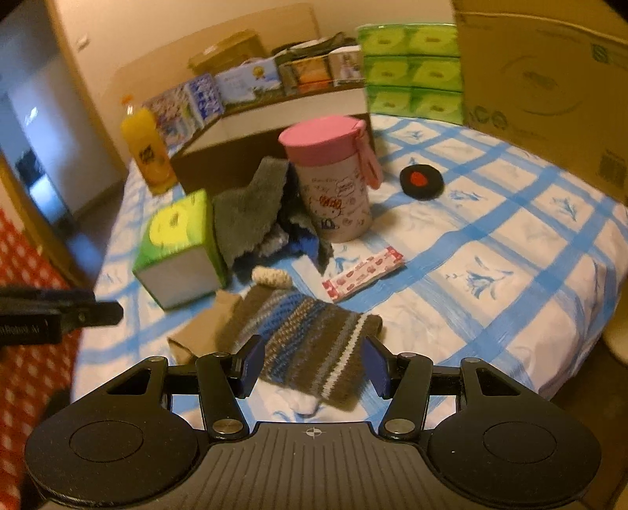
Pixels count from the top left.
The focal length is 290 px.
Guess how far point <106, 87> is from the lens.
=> Roughly 120.1 centimetres from the viewpoint.
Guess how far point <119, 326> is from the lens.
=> Roughly 35.0 centimetres from the viewpoint.
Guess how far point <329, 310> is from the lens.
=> Roughly 26.5 centimetres from the viewpoint.
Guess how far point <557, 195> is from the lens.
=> Roughly 31.9 centimetres from the viewpoint.
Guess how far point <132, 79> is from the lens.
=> Roughly 122.9 centimetres from the viewpoint.
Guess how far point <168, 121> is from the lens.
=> Roughly 88.8 centimetres from the viewpoint.
